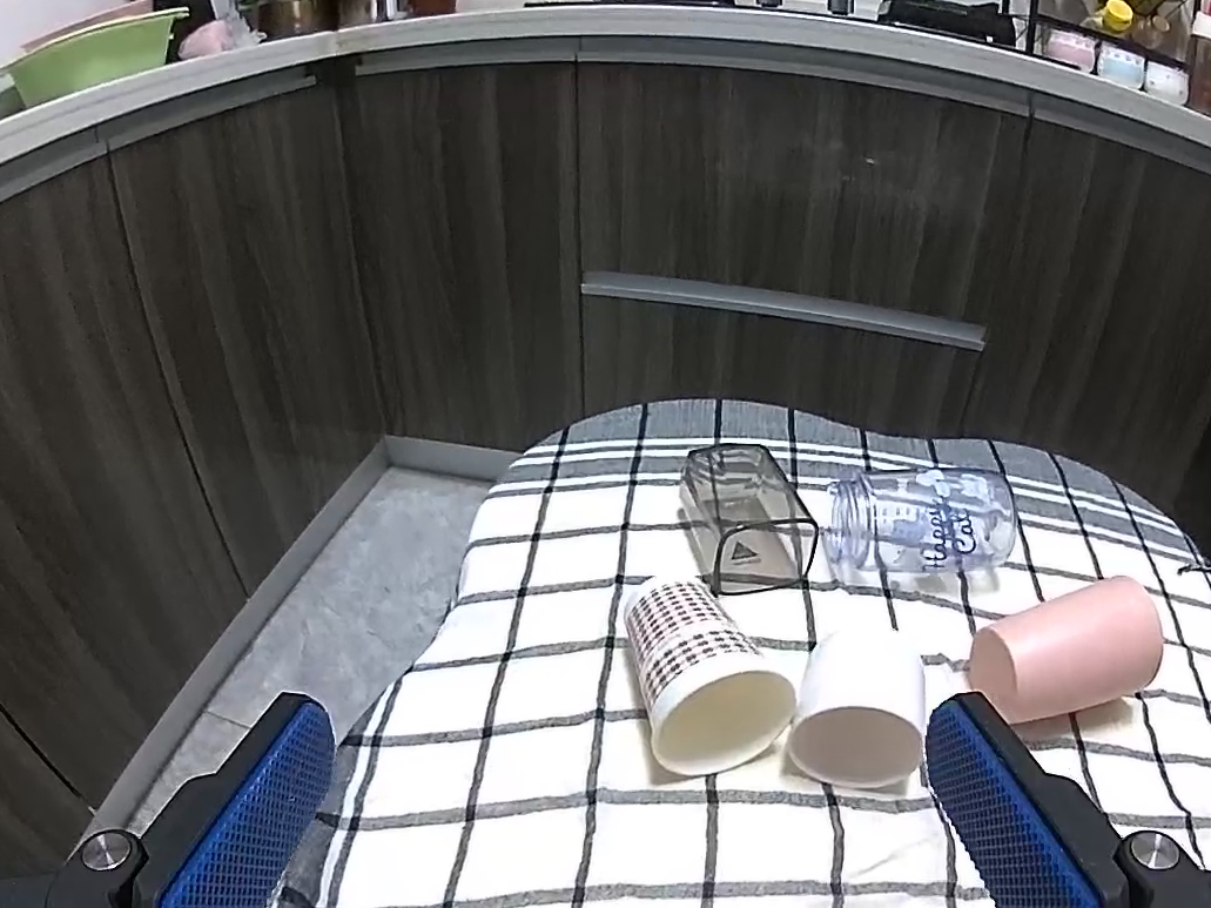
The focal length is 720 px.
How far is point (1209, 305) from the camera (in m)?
0.760
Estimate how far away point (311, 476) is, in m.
1.075
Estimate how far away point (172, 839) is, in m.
0.067
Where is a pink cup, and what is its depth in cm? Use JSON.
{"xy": [1074, 650], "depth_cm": 33.2}
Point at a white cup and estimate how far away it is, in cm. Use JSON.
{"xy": [862, 708], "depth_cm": 30.3}
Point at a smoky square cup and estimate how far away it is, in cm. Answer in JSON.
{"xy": [747, 520], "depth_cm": 50.5}
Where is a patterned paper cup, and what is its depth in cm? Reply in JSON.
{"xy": [704, 679], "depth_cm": 31.3}
